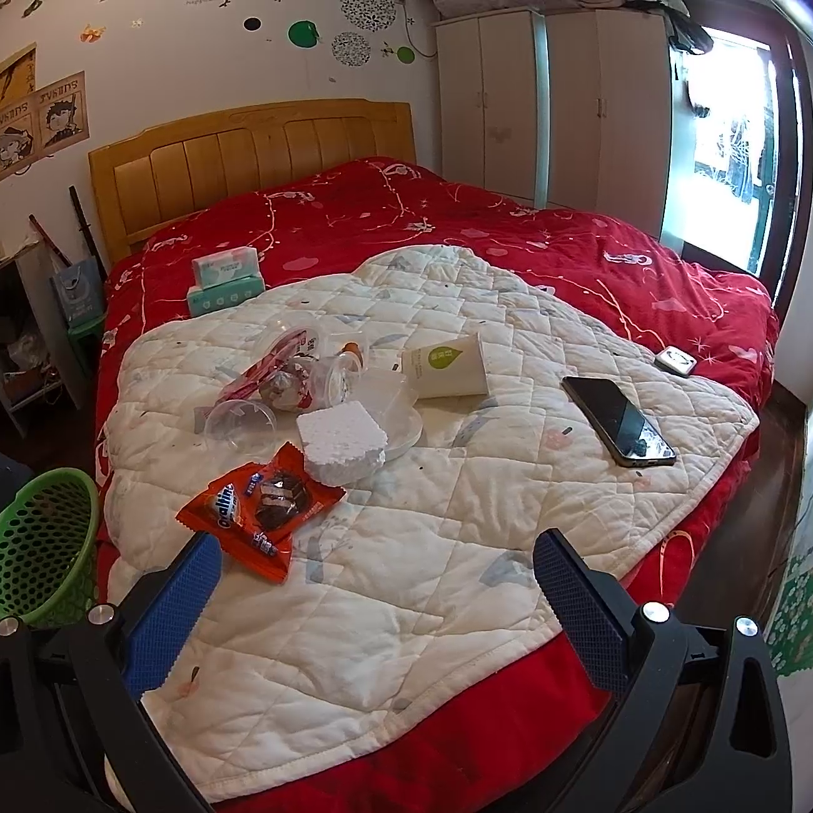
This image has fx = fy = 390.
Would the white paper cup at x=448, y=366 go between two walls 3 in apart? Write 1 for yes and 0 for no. 1
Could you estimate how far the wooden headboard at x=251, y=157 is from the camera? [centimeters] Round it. Its depth is about 149 cm.
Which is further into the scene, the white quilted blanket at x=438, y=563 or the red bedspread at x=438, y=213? My answer is the red bedspread.
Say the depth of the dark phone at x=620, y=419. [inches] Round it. I'd estimate 14 in.
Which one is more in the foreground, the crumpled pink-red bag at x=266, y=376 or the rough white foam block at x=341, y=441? The rough white foam block, it seems.
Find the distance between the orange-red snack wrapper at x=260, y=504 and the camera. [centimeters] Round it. 26 cm, roughly.
